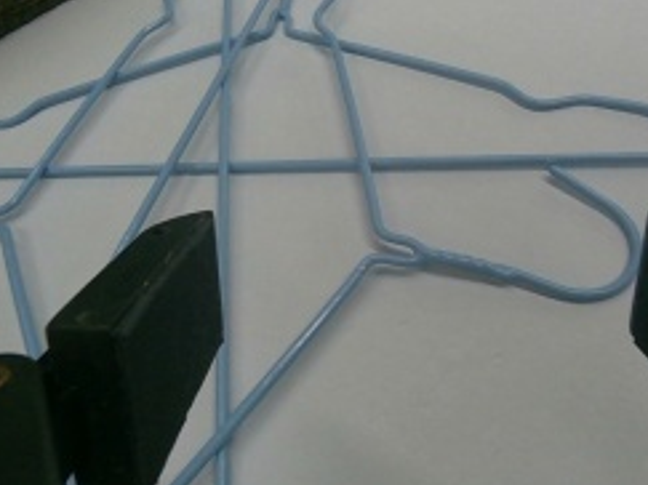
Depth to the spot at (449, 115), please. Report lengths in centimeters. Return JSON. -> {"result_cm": 27.1}
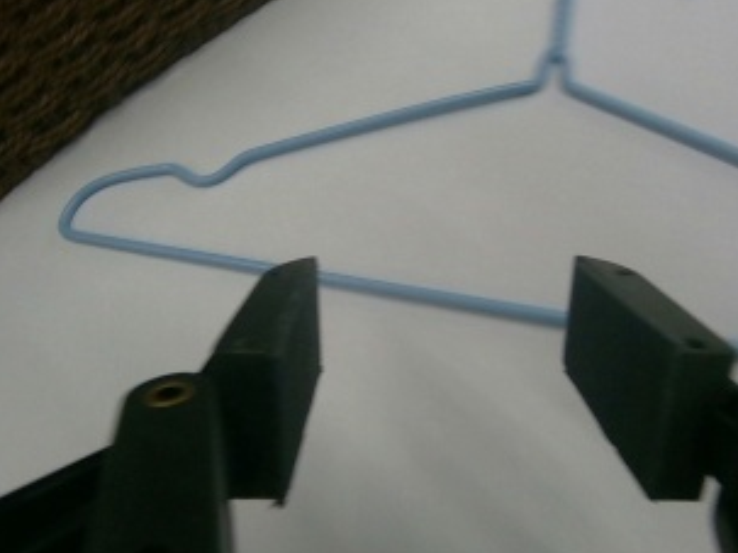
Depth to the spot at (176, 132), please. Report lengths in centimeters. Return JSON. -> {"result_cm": 24.9}
